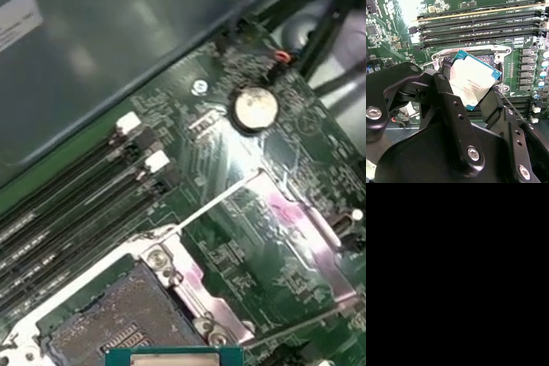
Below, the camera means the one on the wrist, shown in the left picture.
Question: Measure how far pixel (190, 70) and pixel (89, 121) are from each other.
1. 0.035 m
2. 0.053 m
Answer: 2

Question: How far away from the viewer does pixel (78, 142) sit?
1. 0.493 m
2. 0.325 m
3. 0.215 m
Answer: 3

Question: I'd like the distance from the camera to pixel (43, 275).
1. 0.305 m
2. 0.460 m
3. 0.202 m
4. 0.133 m
Answer: 3

Question: Does the gap between the lens and pixel (124, 324) exceed 0.1 m?
1. Yes
2. No
Answer: 1

Question: Say the depth of pixel (276, 161).
1. 0.138 m
2. 0.617 m
3. 0.227 m
4. 0.374 m
Answer: 3

